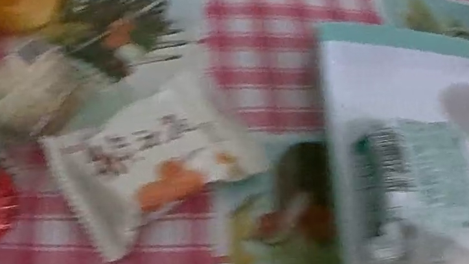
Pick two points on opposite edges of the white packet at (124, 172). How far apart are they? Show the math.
True size ≈ 8.5 cm
Edges: (70, 206), (225, 112)
Size in pixels = √((225 - 70)² + (206 - 112)²) = 181 px
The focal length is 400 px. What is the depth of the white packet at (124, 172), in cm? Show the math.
Depth = focal length × true size / size in pixels = 400 × 8.5 / 181 = 18.8 cm
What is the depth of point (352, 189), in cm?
18.0
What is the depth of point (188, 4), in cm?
23.7
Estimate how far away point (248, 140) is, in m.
0.185
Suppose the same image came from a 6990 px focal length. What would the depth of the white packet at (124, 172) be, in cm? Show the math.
Depth = focal length × true size / size in pixels = 6990 × 8.5 / 181 = 328.3 cm
